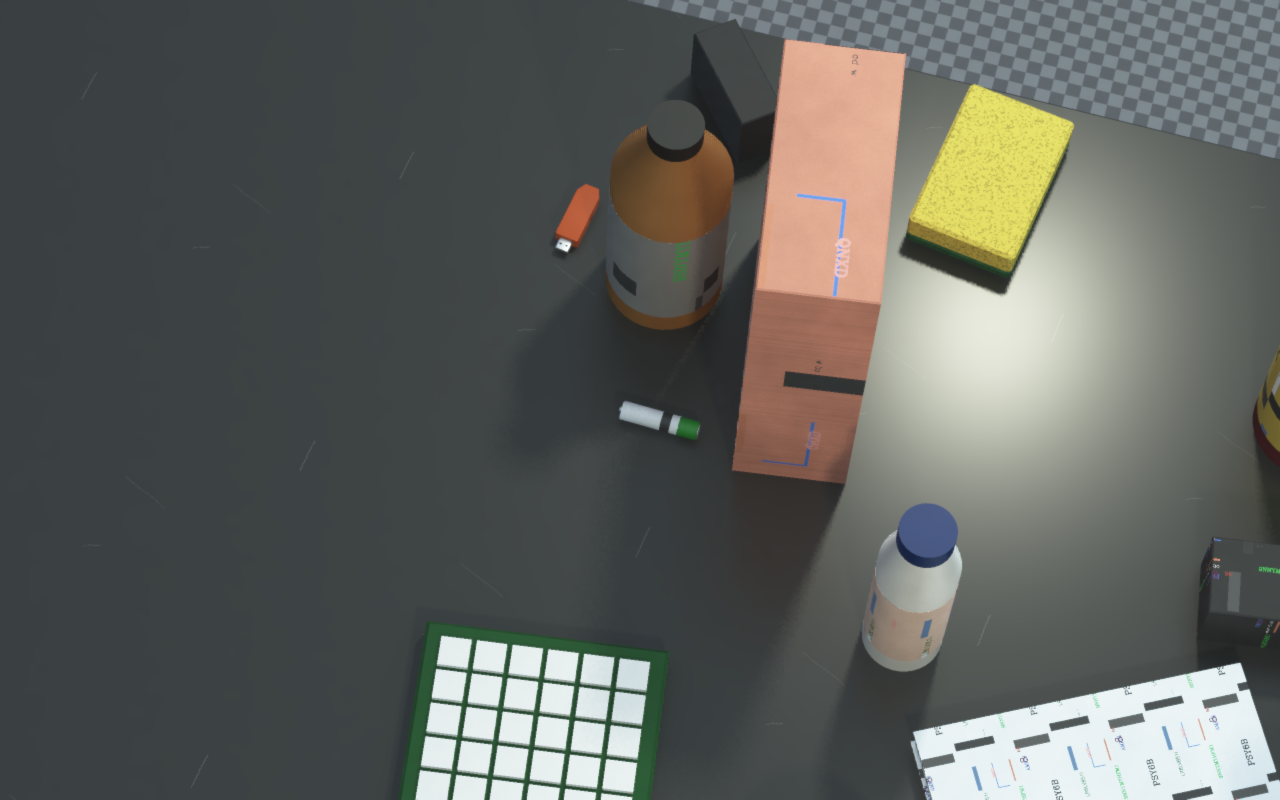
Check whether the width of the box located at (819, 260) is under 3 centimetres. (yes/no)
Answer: No.
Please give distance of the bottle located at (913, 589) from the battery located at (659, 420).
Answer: ~21 centimetres.
